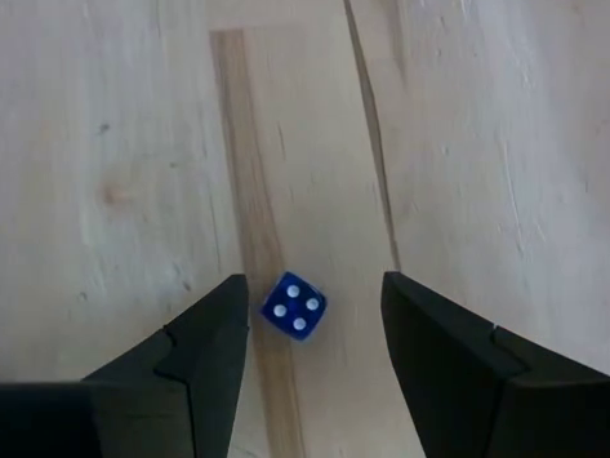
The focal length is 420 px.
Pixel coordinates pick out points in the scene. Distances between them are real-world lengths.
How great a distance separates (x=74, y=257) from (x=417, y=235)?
0.323 feet

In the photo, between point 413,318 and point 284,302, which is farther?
point 284,302

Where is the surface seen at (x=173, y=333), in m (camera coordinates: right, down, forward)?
(-0.023, 0.018, 0.072)

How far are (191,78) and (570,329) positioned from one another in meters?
0.136

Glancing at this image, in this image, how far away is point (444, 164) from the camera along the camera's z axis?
13.1cm

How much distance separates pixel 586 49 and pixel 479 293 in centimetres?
9.0

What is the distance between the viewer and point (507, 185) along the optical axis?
13.2 cm

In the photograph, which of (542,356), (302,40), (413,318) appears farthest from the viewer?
(302,40)

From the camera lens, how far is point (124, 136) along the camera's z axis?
12.0 centimetres

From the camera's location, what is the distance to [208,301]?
0.288 ft

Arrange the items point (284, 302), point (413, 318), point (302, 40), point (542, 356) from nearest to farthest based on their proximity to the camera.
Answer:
point (542, 356)
point (413, 318)
point (284, 302)
point (302, 40)

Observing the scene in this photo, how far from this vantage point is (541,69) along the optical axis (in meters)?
0.139

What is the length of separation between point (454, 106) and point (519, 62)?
0.028 metres

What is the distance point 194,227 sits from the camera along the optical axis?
0.119m

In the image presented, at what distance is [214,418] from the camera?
0.239ft

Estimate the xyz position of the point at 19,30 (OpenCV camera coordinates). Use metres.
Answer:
(-0.085, -0.059, 0.120)

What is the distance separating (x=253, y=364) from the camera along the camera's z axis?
0.117 meters

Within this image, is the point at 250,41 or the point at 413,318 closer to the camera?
the point at 413,318

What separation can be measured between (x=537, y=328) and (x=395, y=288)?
0.195 feet

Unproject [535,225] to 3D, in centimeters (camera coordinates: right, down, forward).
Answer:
(7.1, -0.1, 13.2)

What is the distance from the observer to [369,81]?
131 millimetres

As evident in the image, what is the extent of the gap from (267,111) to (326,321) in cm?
6.4
